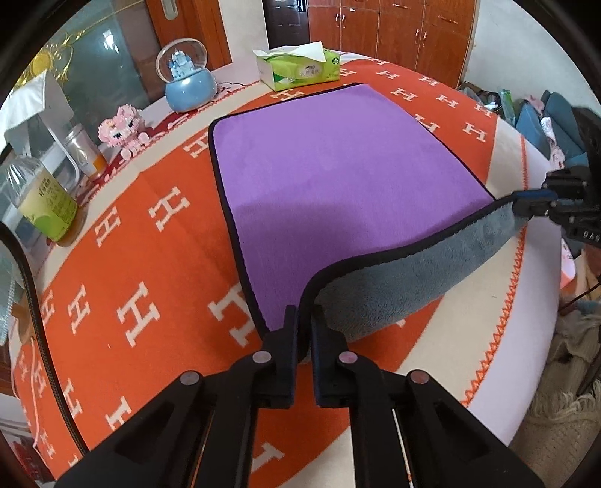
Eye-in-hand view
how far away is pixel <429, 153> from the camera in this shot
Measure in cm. 23.5 cm.
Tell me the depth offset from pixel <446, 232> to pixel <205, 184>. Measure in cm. 6.4 cm.
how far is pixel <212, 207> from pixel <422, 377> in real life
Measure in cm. 22.1 cm.
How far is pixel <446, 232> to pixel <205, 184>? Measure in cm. 24.9 cm.
